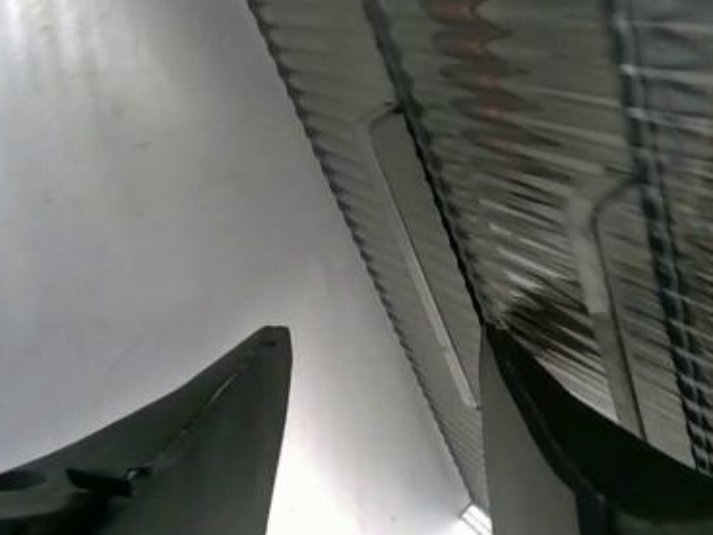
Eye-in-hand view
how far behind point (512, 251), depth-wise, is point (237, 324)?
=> 6.3 cm
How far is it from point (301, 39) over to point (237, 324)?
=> 7.2 cm
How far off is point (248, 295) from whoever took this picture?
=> 18.6 cm
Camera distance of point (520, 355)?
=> 12.4 cm
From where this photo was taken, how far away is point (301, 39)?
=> 14.7 cm
